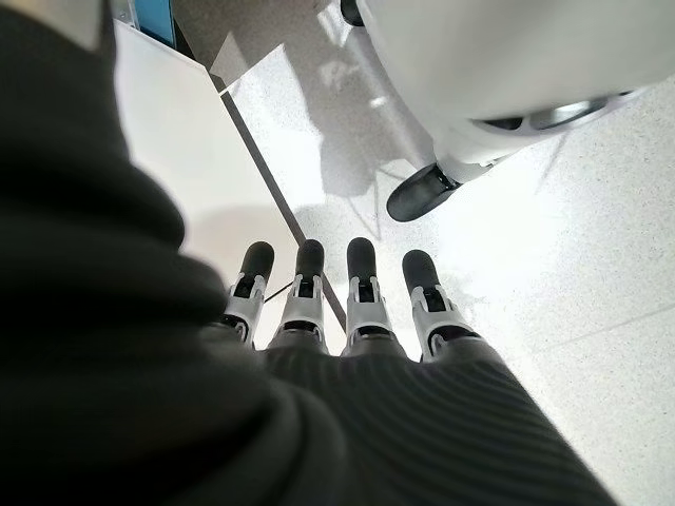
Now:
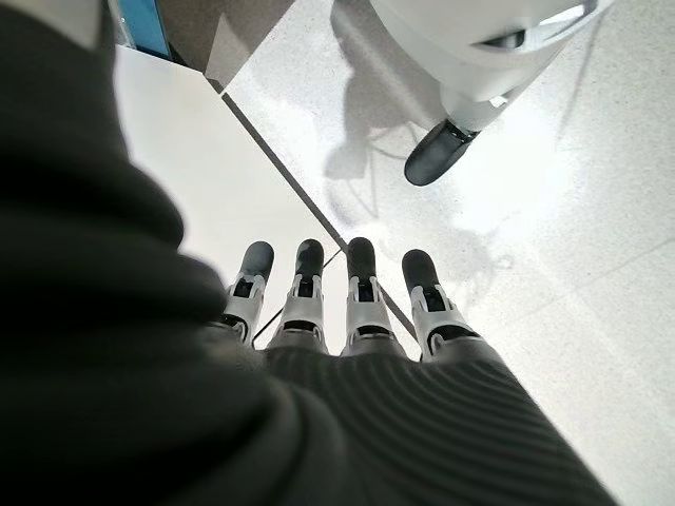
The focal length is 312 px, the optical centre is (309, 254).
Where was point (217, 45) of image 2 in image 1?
[228, 44]
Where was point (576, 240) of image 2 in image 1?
[539, 305]
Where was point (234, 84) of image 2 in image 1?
[237, 85]
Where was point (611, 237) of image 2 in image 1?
[572, 308]
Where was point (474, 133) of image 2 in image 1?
[458, 183]
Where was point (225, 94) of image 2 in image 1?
[226, 93]
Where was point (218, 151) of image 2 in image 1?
[203, 147]
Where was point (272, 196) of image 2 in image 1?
[251, 204]
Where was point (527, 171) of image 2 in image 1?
[504, 229]
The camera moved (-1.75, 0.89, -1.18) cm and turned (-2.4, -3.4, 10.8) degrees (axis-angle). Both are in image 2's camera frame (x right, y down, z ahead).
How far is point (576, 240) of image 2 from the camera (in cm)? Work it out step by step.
Same point in image 1: (539, 305)
Lens distortion: small
Corrected for the turn = (539, 305) rotated by (2.4, 3.4, -10.8) degrees = (573, 246)
Parallax in y = 246 - 240 = 6 px, too small to triangulate
Estimated depth: about 48.8 cm
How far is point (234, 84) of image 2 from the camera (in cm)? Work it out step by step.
Same point in image 1: (237, 85)
Lens distortion: small
Corrected for the turn = (237, 85) rotated by (2.4, 3.4, -10.8) degrees = (223, 86)
Parallax in x = 223 - 234 = -11 px
Pixels from centre = 223 - 309 = -86 px
Depth = (focal length * move right - pixels from centre * move ahead) / parallax = (312 * (-1.75) - (-86) * (-1.18)) / (-11) = (-546 - 101.48) / (-11) = -647.48 / (-11) = 58.9 cm
